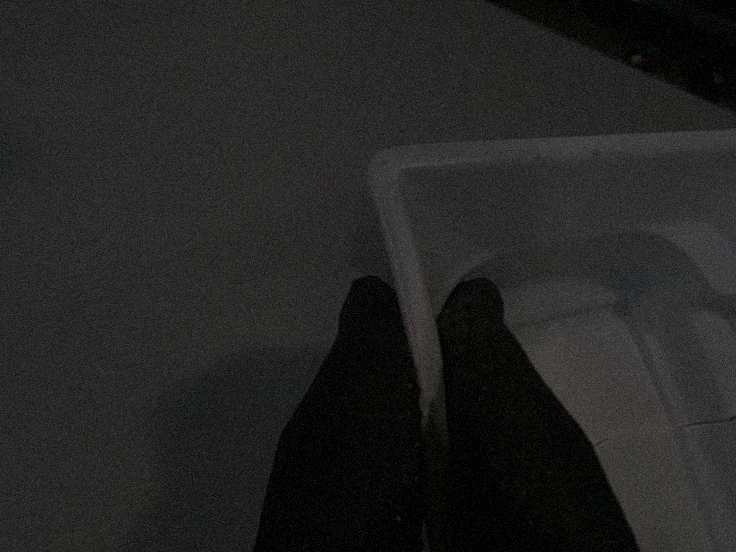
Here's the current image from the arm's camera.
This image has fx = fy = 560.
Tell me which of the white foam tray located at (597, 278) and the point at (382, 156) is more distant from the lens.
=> The white foam tray located at (597, 278), it's more distant.
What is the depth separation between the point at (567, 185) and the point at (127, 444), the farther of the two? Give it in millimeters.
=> 28 millimetres more distance.
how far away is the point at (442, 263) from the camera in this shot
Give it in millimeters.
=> It's about 96 millimetres away.
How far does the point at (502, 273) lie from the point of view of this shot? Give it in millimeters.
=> Approximately 114 millimetres.
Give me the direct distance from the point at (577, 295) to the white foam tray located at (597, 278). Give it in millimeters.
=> roughly 6 millimetres
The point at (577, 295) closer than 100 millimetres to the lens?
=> no
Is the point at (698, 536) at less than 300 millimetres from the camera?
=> yes
